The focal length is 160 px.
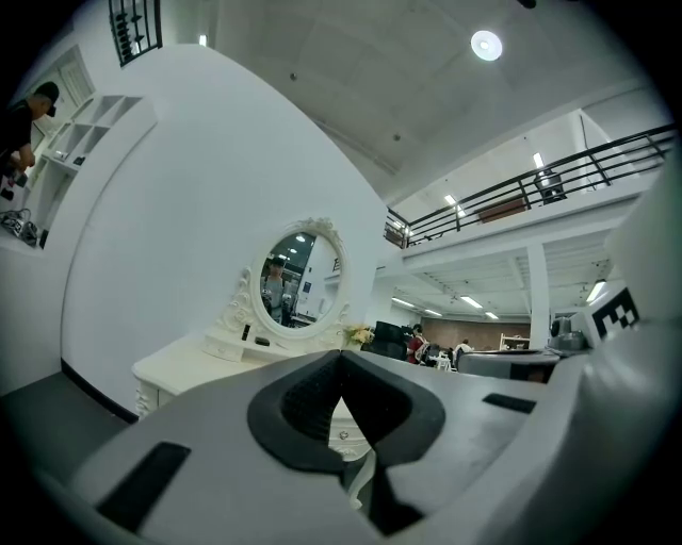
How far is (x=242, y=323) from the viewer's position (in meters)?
0.692

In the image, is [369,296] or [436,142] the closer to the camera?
[369,296]

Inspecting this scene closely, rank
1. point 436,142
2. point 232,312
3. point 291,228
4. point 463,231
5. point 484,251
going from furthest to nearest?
point 436,142
point 463,231
point 484,251
point 291,228
point 232,312

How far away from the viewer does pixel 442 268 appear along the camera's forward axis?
9.431 ft

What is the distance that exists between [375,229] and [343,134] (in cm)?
421.5

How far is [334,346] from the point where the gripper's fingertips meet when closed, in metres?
0.854

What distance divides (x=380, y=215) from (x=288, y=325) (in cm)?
104.3

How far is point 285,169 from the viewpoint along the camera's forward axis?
892 millimetres

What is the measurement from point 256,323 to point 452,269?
133.17 inches

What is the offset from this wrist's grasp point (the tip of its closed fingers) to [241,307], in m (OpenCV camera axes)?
(-0.485, 0.116, 0.593)

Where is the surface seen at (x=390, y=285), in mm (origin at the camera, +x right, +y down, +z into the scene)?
(1334, 357, 4131)

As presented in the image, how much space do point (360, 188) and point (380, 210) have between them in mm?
237

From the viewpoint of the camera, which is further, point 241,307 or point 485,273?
point 485,273

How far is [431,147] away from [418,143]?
1.320ft

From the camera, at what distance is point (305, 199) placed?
3.046 feet

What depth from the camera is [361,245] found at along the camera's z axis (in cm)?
108.5

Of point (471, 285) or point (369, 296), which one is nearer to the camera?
point (369, 296)

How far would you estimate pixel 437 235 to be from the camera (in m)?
3.133

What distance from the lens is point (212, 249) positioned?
2.220ft

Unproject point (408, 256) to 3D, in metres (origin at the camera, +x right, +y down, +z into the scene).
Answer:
(1.428, -0.340, 3.190)

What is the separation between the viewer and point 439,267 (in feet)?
9.312

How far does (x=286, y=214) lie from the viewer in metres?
0.862

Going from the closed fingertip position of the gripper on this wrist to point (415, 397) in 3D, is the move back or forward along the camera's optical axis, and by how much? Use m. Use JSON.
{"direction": "back", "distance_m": 0.060}

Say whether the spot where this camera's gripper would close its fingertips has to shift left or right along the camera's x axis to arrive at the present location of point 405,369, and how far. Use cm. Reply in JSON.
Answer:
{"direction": "right", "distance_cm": 2.7}

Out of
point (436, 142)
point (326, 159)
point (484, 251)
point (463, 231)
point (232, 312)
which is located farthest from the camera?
point (436, 142)

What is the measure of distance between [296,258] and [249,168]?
0.624 m

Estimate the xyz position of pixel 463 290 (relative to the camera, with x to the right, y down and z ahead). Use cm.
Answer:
(332.2, 48.1, 372.9)
